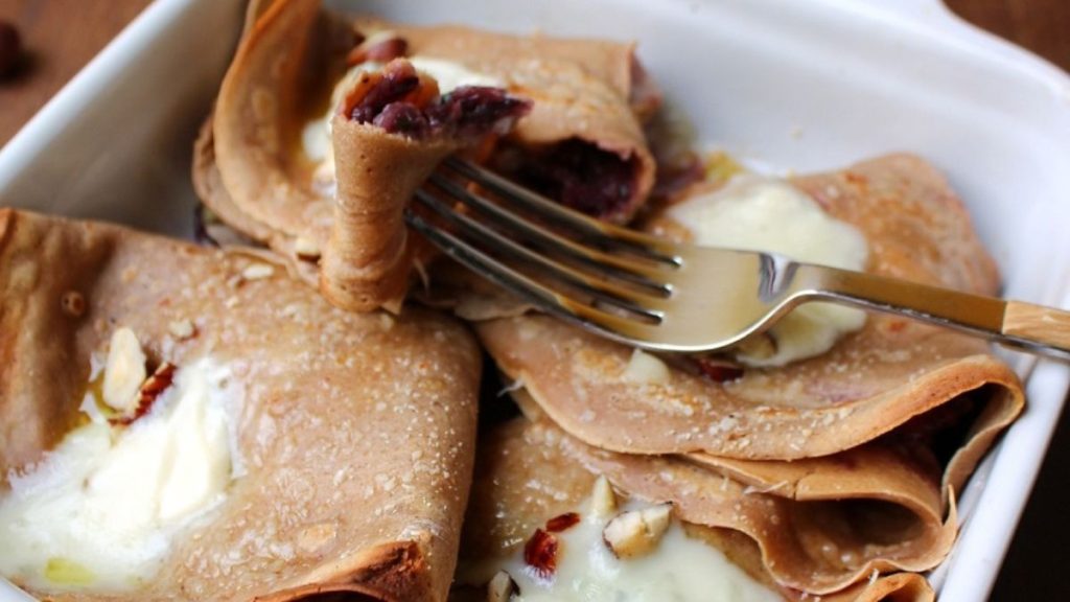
grip width for the crepe seen at column 803, row 417	7.4 cm
object width the chopped hazelnut seen at column 123, row 371	0.7 cm
the crepe seen at column 803, row 417 depth estimate	26.7 cm
the fork tine seen at column 544, row 263 longest dimension	4.8 cm
max dimension of the chopped hazelnut seen at column 123, row 371	1.4 cm
